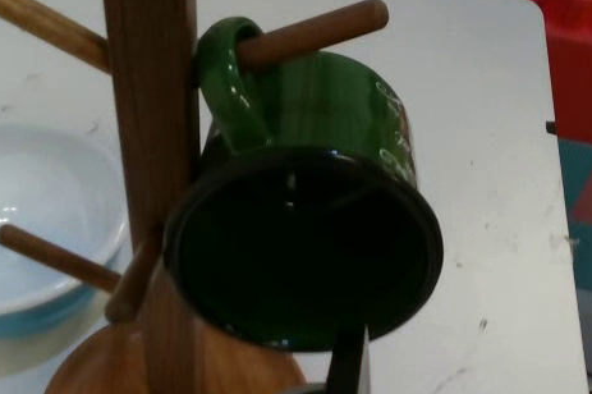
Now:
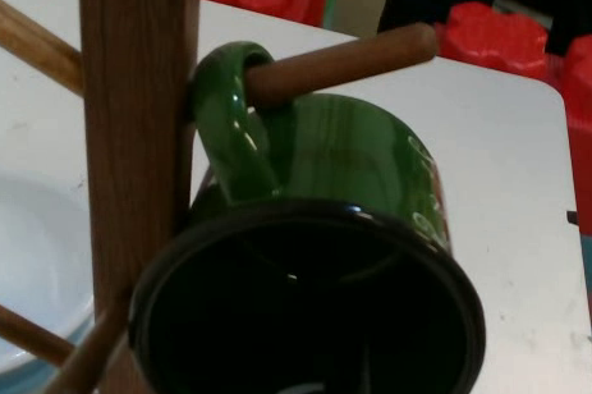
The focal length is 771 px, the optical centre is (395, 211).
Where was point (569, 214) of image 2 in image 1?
[548, 124]
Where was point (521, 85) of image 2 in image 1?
[500, 1]
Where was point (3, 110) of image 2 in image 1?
[14, 62]
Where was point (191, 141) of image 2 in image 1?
[198, 103]
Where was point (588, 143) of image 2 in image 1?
[570, 51]
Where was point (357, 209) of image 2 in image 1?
[334, 152]
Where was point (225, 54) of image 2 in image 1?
[220, 30]
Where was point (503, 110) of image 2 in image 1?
[483, 28]
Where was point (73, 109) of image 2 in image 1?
hidden
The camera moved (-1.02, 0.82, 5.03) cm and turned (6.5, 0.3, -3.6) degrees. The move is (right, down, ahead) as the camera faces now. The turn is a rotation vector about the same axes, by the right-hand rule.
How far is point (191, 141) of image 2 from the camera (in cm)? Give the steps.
Match in image 1: (198, 103)
Lens distortion: small
Without the rotation = (198, 103) rotated by (-6.5, -0.3, 3.6) degrees = (200, 179)
Parallax in y = 179 - 141 = 38 px
Pixels from centre = 179 - 211 = -32 px
Depth = (focal length × move down - pixels from centre × move ahead) / parallax = (771 × 0.82 - (-32) × 5.03) / 38 = (632.22 - (-160.96)) / 38 = 793.18 / 38 = 20.9 cm
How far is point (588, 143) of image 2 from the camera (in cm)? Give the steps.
Match in image 1: (570, 51)
Lens distortion: small
Without the rotation = (570, 51) rotated by (-6.5, -0.3, 3.6) degrees = (570, 151)
Parallax in x = 570 - 588 = -18 px
Pixels from centre = 570 - 395 = 175 px
Depth = (focal length × move right - pixels from centre × move ahead) / parallax = (771 × (-1.02) - 175 × 5.03) / (-18) = (-786.42 - 880.25) / (-18) = -1666.67 / (-18) = 92.6 cm
